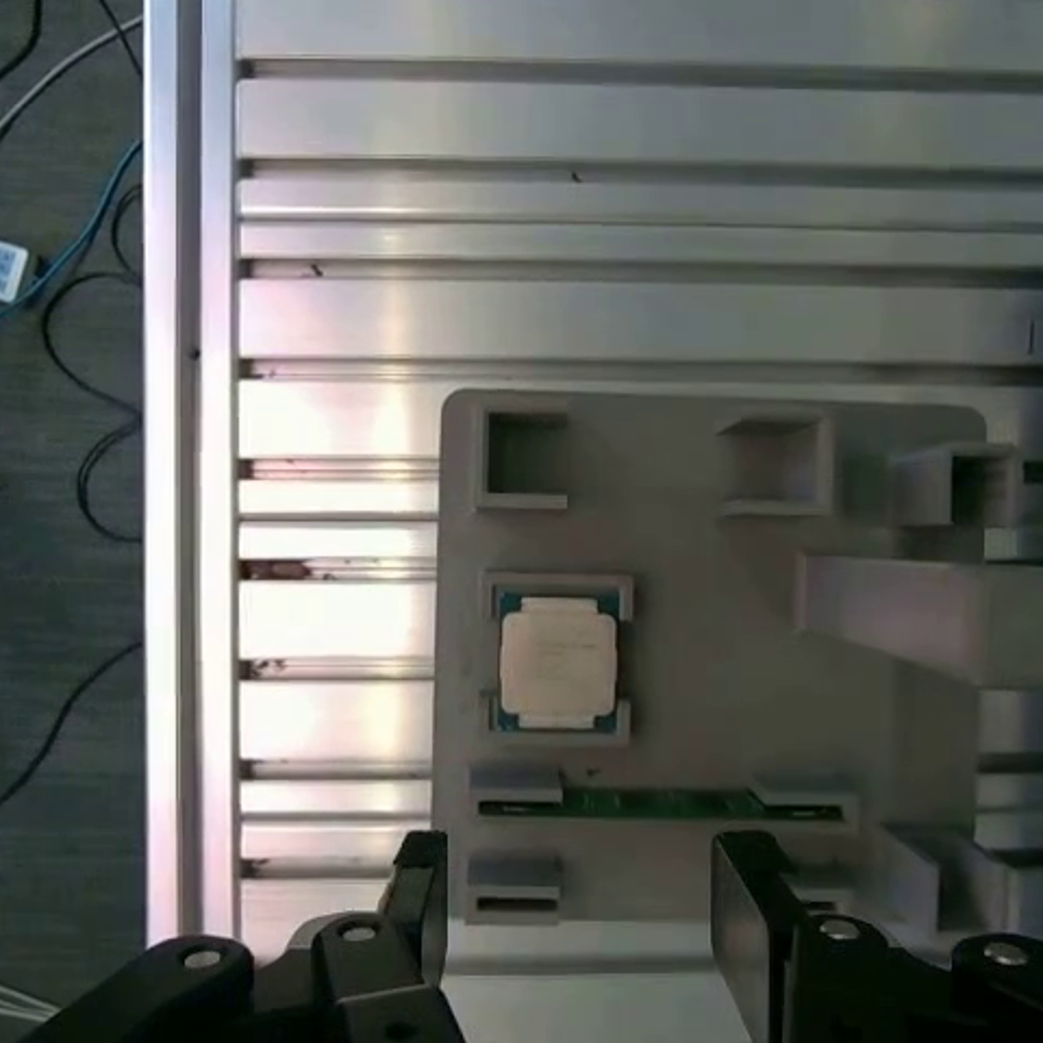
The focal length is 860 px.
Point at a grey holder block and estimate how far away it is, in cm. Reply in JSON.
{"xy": [983, 624], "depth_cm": 20.2}
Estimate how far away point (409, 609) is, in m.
0.341
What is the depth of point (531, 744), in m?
0.335
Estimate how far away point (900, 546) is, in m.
0.341
